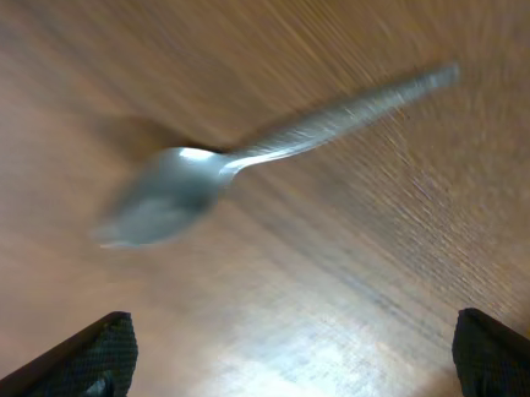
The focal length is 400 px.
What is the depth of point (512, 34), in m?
0.15
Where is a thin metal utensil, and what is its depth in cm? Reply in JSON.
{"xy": [171, 194], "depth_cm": 14.9}
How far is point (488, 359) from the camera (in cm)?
7.9
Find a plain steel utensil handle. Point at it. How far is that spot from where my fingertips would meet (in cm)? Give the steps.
Where the fingertips would meet: pixel (294, 331), depth ~ 9.5 cm
Plain steel utensil handle: pixel (351, 114), depth ~ 14.9 cm
Ahead = object depth - fingertip depth = 14.9 - 9.5 = 5.4 cm
Right of the fingertips ~ 2.1 cm
Down from the fingertips ~ -6.2 cm
Straight-line distance = sqrt(ahead**2 + right**2 + down**2) = sqrt(5.4**2 + 2.1**2 + (-6.2)**2) = 8.5 cm
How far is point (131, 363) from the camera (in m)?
0.10
